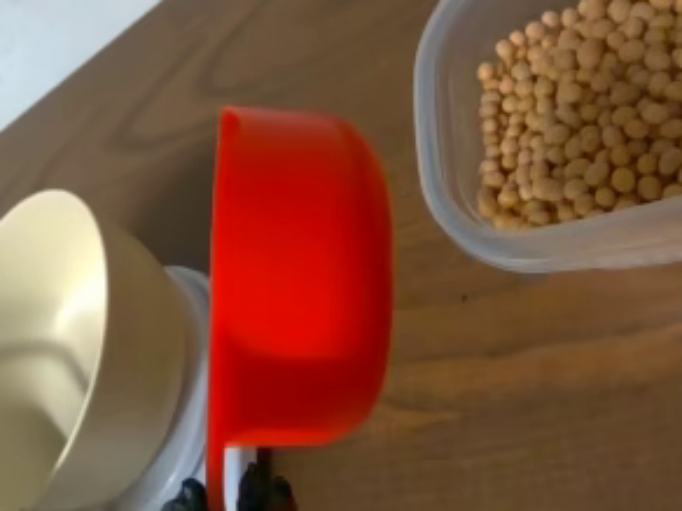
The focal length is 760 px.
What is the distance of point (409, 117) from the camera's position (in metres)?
0.369

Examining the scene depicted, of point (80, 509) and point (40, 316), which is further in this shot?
point (40, 316)

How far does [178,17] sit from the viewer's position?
53.6cm

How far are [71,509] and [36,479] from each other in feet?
0.227

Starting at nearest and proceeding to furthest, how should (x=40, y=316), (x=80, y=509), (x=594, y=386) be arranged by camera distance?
(x=594, y=386) → (x=80, y=509) → (x=40, y=316)

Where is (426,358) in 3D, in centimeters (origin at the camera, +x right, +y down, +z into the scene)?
(3.3, 4.2, 32.2)

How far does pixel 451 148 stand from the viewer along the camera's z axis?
10.44 inches

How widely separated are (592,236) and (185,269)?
0.792ft

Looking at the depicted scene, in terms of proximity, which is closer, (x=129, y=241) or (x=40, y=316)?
(x=129, y=241)

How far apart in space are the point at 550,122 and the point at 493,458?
0.122 metres

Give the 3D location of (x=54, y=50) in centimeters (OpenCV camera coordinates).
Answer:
(-23.5, -17.0, 59.8)

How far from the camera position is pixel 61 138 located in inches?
23.60

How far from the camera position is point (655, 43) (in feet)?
0.817

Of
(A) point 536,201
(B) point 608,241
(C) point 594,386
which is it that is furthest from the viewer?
(C) point 594,386

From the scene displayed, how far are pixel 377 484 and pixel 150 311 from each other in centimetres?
12.0

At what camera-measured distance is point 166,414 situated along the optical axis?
0.331 m

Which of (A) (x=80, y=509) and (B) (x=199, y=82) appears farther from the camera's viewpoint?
(B) (x=199, y=82)

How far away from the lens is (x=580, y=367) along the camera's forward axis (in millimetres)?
283

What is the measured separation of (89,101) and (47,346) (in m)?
0.249

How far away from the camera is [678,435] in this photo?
0.258 metres

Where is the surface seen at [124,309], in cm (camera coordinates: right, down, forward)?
(-9.0, 2.2, 30.6)

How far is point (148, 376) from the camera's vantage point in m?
0.315

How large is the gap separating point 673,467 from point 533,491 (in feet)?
0.150
